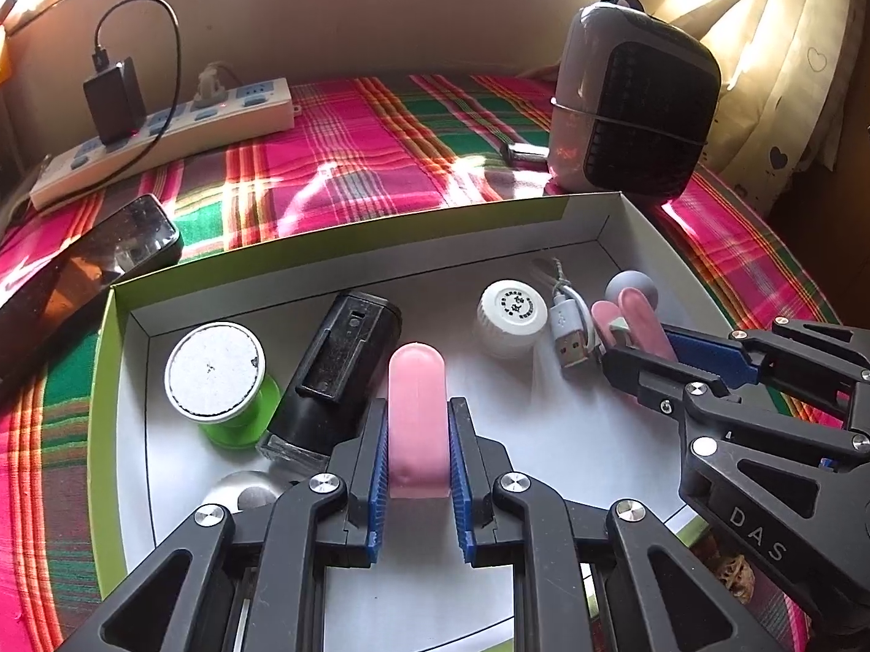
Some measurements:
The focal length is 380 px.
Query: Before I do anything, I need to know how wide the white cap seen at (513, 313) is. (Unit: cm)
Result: 2.5 centimeters
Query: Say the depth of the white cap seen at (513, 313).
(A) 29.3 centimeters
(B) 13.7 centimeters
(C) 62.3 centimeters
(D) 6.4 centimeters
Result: (B) 13.7 centimeters
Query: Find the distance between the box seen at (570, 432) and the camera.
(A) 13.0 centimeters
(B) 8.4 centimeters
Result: (A) 13.0 centimeters
